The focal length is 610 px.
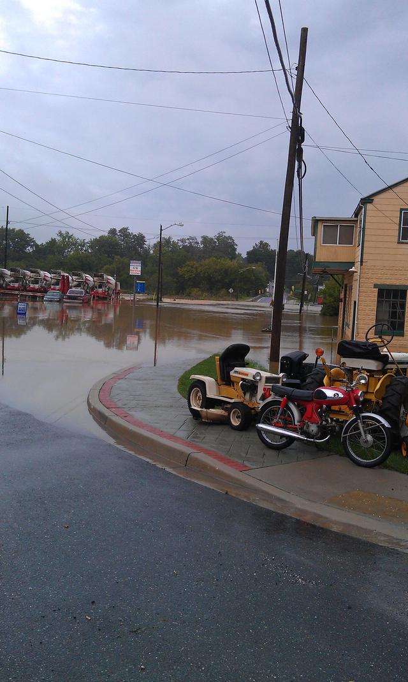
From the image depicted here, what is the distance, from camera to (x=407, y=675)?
10.8ft

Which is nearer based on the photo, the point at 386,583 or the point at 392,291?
the point at 386,583

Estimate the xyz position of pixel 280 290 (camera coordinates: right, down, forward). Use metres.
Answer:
(2.15, -1.42, 16.98)

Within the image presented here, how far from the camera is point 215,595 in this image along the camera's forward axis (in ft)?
13.5

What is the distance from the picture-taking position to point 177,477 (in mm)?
6906

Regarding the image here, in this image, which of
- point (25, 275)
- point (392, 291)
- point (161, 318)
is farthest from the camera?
point (25, 275)

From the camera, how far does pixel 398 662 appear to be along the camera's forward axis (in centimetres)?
340

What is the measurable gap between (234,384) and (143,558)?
4.89 metres

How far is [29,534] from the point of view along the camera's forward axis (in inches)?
195

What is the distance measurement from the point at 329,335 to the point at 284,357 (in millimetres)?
23060

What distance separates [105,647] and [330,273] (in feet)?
92.6

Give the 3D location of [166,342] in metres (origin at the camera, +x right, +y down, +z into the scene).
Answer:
(-1.43, 0.06, 23.36)

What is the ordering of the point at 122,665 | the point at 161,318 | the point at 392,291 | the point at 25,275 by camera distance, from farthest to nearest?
1. the point at 25,275
2. the point at 161,318
3. the point at 392,291
4. the point at 122,665

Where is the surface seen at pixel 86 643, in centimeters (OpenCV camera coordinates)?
(-67, 172, 345)

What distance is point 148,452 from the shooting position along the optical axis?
26.2 ft

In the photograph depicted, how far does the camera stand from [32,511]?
18.0 ft

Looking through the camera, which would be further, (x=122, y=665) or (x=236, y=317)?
(x=236, y=317)

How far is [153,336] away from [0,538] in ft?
68.6

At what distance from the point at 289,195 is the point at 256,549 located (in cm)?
1283

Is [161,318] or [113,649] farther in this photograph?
[161,318]

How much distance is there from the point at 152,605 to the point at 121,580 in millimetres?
419

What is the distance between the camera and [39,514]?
5426 millimetres

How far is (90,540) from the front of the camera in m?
4.91
